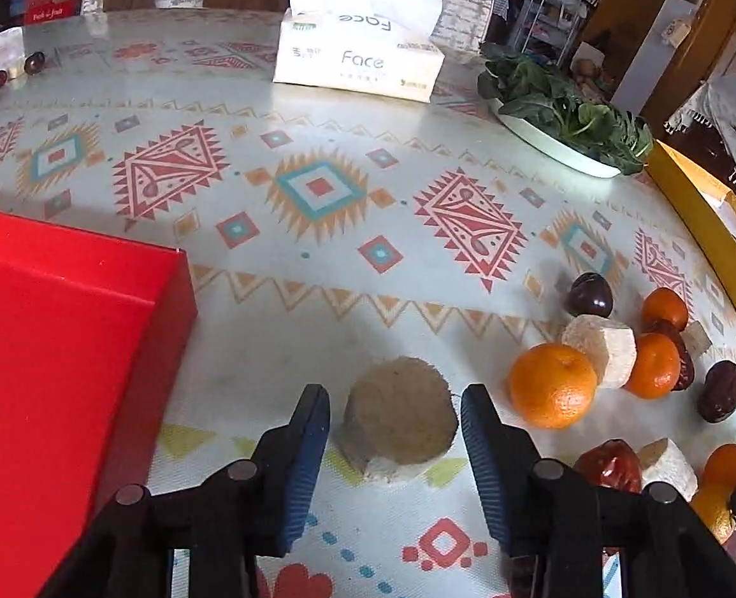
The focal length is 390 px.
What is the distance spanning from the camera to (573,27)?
8.850 ft

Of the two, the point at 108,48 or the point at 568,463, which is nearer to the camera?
the point at 568,463

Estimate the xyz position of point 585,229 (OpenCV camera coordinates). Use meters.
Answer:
(0.163, -0.052, 0.259)

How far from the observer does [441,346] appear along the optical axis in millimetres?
166

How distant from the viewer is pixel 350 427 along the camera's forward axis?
11.4 centimetres

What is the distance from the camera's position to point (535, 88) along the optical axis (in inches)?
12.74

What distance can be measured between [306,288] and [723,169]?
1.759m

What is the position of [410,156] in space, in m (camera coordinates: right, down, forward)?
(0.028, -0.097, 0.256)

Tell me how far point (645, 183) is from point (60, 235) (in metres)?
0.533

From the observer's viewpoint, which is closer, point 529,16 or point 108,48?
point 108,48

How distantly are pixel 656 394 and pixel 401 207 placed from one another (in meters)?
0.172

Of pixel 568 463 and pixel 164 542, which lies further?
pixel 568 463

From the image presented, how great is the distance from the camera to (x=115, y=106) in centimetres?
23.0

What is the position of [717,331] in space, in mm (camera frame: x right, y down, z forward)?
(291, 29, 231)

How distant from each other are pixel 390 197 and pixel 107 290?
0.158 metres

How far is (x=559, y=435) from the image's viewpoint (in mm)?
149

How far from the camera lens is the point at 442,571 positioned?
10.7cm

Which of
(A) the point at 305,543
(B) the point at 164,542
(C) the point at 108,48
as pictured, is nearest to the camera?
(B) the point at 164,542

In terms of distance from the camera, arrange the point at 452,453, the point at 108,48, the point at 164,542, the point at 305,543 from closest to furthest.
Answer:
1. the point at 164,542
2. the point at 305,543
3. the point at 452,453
4. the point at 108,48

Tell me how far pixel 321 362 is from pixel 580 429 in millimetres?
119

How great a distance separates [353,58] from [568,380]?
0.921 ft

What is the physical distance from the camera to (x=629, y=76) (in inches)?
86.44

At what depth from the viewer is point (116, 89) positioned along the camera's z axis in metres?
0.246
